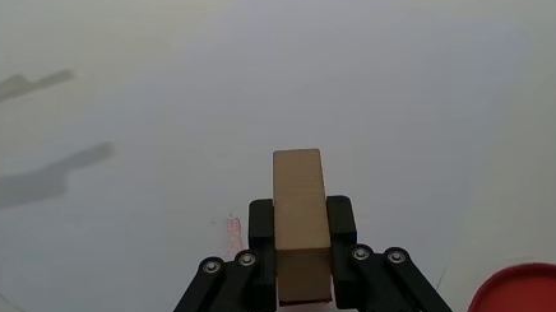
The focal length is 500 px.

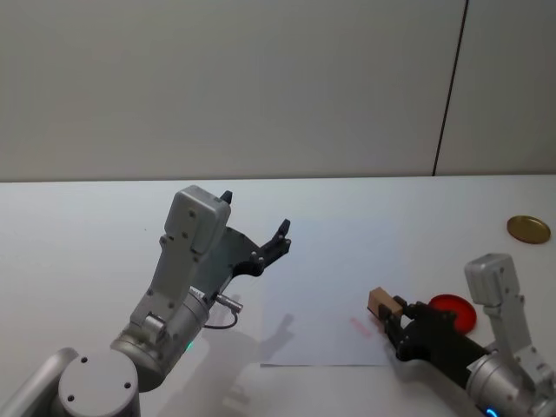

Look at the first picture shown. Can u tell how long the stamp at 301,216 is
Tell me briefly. Probably 0.05 m.
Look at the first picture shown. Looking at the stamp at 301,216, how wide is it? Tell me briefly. Roughly 0.02 m.
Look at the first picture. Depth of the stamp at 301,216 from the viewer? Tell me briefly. Around 0.17 m.
